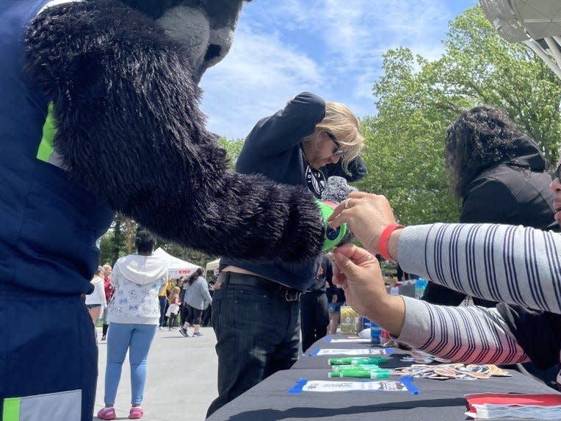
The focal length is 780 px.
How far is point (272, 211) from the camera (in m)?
1.180
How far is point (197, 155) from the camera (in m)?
1.097
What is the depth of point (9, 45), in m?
1.094
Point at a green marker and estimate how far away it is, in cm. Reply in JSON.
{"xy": [359, 372], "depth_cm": 173.3}
